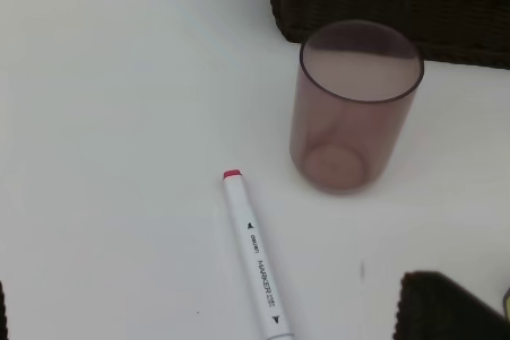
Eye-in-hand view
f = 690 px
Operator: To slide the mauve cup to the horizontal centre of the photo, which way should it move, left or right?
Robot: left
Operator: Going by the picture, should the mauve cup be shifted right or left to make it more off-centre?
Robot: right
